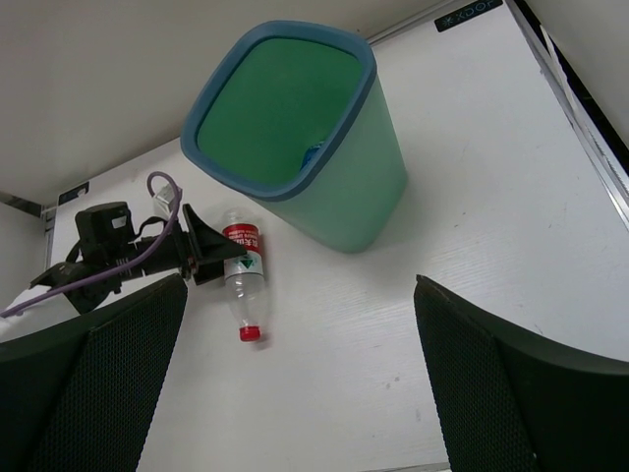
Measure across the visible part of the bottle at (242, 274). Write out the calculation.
Physical span: about 6.2 cm
Edges: (225, 277), (264, 272)
Span in pixels = sqrt((264 - 225)^2 + (277 - 272)^2) = 39 px
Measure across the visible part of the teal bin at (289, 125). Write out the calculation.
Physical span: about 31.0 cm
Edges: (218, 66), (406, 180)
Span in pixels = sqrt((406 - 218)^2 + (180 - 66)^2) = 220 px
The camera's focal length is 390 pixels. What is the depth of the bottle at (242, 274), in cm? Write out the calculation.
Depth = focal length * physical span / span in pixels = 390 * 6.2 / 39 = 62.0 cm
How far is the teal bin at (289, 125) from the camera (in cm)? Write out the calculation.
Depth = focal length * physical span / span in pixels = 390 * 31.0 / 220 = 55.0 cm
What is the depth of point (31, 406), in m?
0.071
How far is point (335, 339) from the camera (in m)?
0.584
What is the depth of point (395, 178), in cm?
55.9
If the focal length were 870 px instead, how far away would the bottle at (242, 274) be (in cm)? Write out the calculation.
Depth = focal length * physical span / span in pixels = 870 * 6.2 / 39 = 138.3 cm
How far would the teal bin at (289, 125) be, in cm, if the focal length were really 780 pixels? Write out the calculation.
Depth = focal length * physical span / span in pixels = 780 * 31.0 / 220 = 109.9 cm
